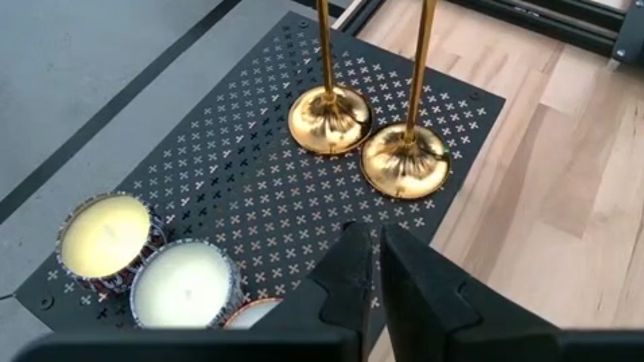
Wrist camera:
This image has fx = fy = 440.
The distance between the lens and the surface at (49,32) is 73.2 in.
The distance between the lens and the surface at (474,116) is 13.6 in.
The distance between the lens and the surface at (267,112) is 14.1 in.
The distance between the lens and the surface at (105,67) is 68.4 in.
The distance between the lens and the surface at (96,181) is 58.0 in.
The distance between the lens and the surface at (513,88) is 21.0 in.
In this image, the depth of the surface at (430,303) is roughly 2.6 in.
